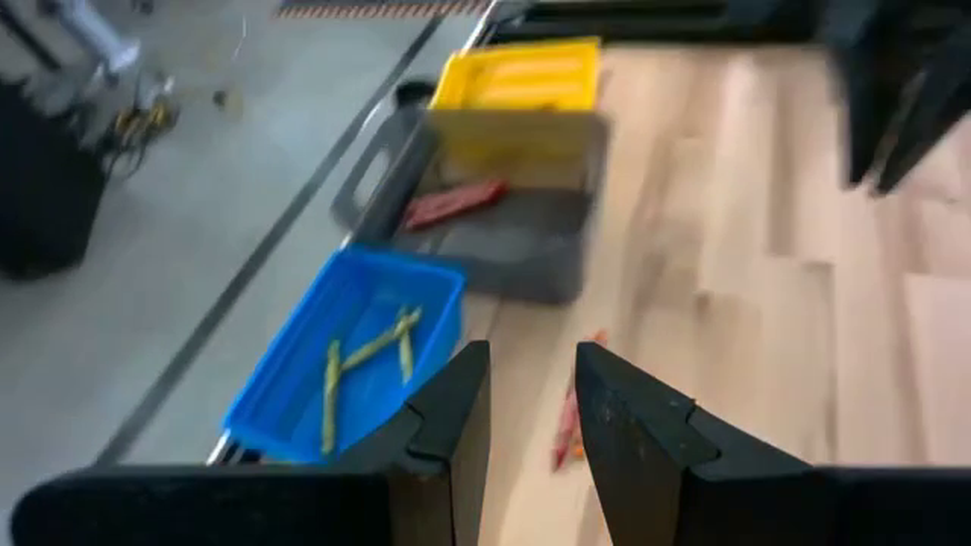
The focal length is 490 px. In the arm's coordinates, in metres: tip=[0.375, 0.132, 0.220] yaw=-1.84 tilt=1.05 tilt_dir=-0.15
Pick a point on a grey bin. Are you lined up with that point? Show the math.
Grey bin: at (513, 243)
Going straight down, the gripper lands: below the image
Error right in the image: about -0.035 m
Error up in the image: about 0.235 m
Image right, in the arm's axes = (cos(yaw), sin(yaw)) = (cos(-1.84), sin(-1.84)) = (-0.266, -0.964)
Image up, in the arm's axes = (-sin(yaw), cos(yaw)) = (0.964, -0.266)
Move = error right * image right + error up * image up = -0.035 * (-0.266, -0.964) + 0.235 * (0.964, -0.266) = (0.236, -0.029) m
Goal = tip + move = (0.375, 0.132) + (0.236, -0.029) = (0.611, 0.103) m
Distance to move = sqrt(0.236^2 + (-0.029)^2) = 0.238 m
Lined up (within 0.02 m)? 0.238 >= 0.02, so no
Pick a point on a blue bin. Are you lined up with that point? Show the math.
Blue bin: at (372, 282)
Going straight down, the gripper lands: below the image
Error right in the image: about -0.146 m
Error up in the image: about 0.191 m
Image right, in the arm's axes = (cos(yaw), sin(yaw)) = (cos(-1.84), sin(-1.84)) = (-0.266, -0.964)
Image up, in the arm's axes = (-sin(yaw), cos(yaw)) = (0.964, -0.266)
Move = error right * image right + error up * image up = -0.146 * (-0.266, -0.964) + 0.191 * (0.964, -0.266) = (0.223, 0.090) m
Goal = tip + move = (0.375, 0.132) + (0.223, 0.090) = (0.598, 0.222) m
Distance to move = sqrt(0.223^2 + 0.090^2) = 0.240 m
Lined up (within 0.02 m)? 0.240 >= 0.02, so no
